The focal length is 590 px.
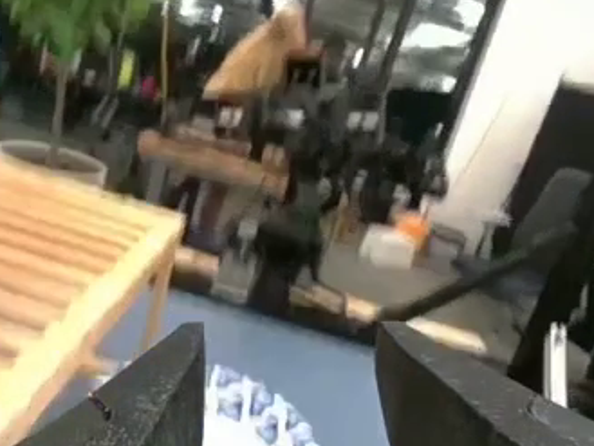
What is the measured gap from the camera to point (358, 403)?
673mm

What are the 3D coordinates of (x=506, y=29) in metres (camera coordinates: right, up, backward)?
(1.415, 1.316, -4.205)

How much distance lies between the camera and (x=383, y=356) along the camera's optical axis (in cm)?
10.3

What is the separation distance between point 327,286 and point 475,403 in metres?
0.812

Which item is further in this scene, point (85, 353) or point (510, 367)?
point (510, 367)

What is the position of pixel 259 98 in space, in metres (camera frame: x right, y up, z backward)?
(-0.041, 0.127, -0.606)

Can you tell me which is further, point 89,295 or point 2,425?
point 89,295

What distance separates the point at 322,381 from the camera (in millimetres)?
693

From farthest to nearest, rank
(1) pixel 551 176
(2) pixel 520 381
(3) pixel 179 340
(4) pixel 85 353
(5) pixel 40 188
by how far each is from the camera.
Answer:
1. (1) pixel 551 176
2. (2) pixel 520 381
3. (5) pixel 40 188
4. (4) pixel 85 353
5. (3) pixel 179 340

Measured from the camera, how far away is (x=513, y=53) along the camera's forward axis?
421.6 cm

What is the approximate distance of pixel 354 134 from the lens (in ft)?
2.061

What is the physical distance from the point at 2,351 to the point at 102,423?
19.5 centimetres

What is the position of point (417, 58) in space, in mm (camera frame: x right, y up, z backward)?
(879, 1213, -4494)

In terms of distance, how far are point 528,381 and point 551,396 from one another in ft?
0.363

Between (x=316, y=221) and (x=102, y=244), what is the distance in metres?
0.401

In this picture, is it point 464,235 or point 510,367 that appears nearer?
point 510,367

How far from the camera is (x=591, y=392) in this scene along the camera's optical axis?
97.2 cm

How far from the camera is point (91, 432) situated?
0.062 meters

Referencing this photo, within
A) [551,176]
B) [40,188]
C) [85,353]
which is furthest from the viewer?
[551,176]

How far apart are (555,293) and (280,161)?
1.452 ft

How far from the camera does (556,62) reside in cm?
418.8

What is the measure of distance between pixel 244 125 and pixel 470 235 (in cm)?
395.4

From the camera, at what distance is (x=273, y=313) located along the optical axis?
818 mm
